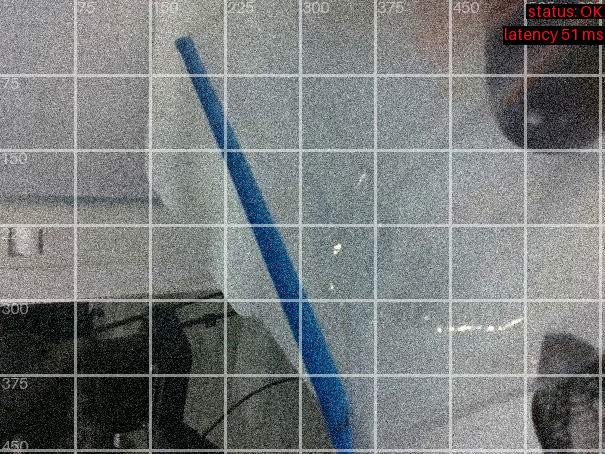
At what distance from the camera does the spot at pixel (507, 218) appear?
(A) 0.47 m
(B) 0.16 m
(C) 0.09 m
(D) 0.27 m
D
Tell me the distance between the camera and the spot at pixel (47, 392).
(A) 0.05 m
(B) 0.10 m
B
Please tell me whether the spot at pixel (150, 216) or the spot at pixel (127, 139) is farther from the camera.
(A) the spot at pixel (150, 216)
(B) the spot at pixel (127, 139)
A
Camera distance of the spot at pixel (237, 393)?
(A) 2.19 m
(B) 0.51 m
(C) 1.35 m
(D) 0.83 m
A
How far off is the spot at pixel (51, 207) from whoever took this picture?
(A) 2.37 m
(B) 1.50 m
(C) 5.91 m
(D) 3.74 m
B
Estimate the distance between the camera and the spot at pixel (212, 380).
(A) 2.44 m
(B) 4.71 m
A
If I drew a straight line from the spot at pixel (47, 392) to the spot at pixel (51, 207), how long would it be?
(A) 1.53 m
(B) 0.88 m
A
